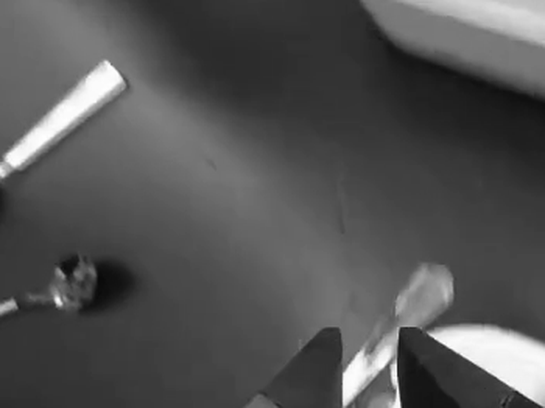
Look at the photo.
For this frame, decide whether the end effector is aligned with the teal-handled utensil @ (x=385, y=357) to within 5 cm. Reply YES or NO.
NO
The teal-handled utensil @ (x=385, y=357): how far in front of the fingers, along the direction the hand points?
about 13.1 cm
